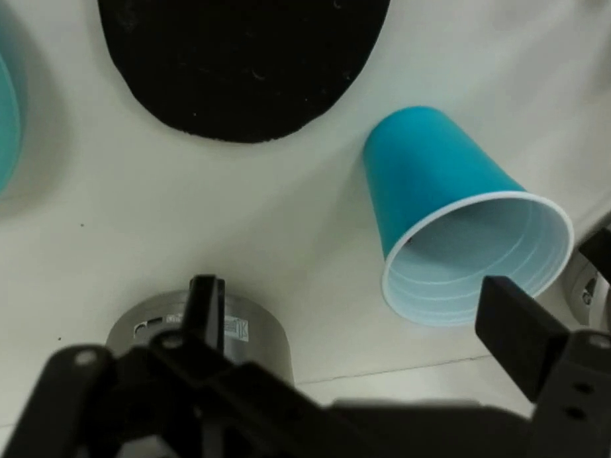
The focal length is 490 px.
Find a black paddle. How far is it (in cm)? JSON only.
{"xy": [244, 72], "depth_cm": 28.7}
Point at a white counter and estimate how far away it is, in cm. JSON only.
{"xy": [125, 226], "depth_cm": 37.3}
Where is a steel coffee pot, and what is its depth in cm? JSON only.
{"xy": [261, 338], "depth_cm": 39.1}
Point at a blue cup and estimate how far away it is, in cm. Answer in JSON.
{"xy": [436, 188], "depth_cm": 23.7}
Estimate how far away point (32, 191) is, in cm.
34.9
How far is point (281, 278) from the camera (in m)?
0.416
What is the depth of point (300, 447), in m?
0.075
